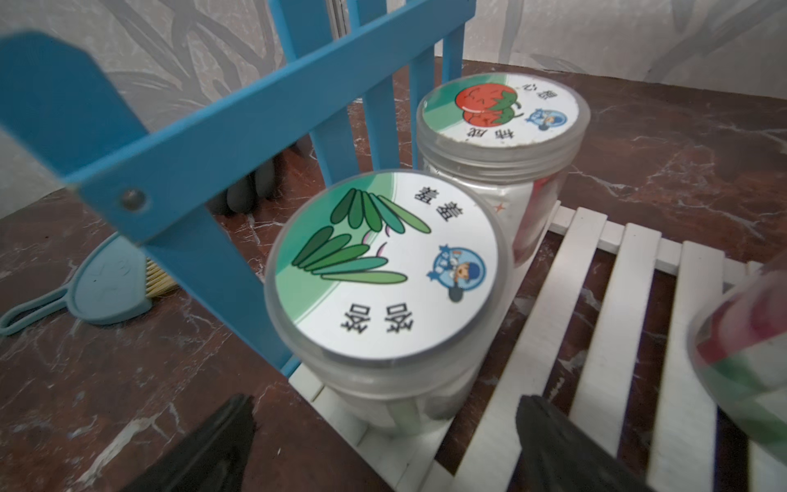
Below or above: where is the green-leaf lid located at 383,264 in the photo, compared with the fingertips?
Above

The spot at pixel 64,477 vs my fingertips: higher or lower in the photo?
Lower

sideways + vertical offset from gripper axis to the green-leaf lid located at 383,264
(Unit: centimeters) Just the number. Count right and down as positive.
[-0.1, -4.3]

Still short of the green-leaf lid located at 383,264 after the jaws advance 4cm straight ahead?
No

